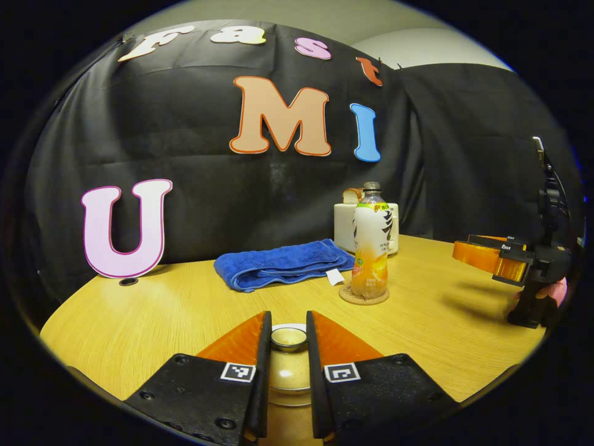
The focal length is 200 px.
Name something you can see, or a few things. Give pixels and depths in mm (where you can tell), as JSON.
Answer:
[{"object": "teacup lid", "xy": [289, 336], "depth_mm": 123}, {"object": "folded blue towel", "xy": [281, 263], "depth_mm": 454}, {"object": "coaster", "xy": [364, 296], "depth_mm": 301}, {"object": "tabletop", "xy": [154, 316], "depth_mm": 231}, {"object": "water bottle", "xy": [370, 244]}, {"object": "white toaster", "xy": [341, 226], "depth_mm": 656}]

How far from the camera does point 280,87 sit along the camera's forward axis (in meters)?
0.525

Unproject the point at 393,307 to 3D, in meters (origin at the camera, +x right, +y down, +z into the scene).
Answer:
(0.157, 0.154, 0.267)

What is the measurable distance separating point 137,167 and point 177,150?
0.439 ft

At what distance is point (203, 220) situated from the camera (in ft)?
1.771

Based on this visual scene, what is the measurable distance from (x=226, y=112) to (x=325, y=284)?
1.954 feet

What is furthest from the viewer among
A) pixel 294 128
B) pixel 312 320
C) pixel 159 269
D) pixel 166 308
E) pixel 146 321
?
pixel 294 128

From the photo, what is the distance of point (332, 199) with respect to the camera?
2.337 feet

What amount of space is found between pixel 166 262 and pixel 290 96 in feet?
2.414

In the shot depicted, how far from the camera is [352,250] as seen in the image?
60.3 centimetres

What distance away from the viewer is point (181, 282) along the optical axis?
386 mm

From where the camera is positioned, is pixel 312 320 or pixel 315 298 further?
pixel 315 298

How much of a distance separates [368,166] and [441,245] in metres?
0.478

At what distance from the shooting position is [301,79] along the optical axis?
0.546 m

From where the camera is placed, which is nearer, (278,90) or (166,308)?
(166,308)

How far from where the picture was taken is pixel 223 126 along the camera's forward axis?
1.615ft

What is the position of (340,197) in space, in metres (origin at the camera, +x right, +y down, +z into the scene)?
(0.164, -0.109, 0.723)

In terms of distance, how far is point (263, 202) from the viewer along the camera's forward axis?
0.612 meters
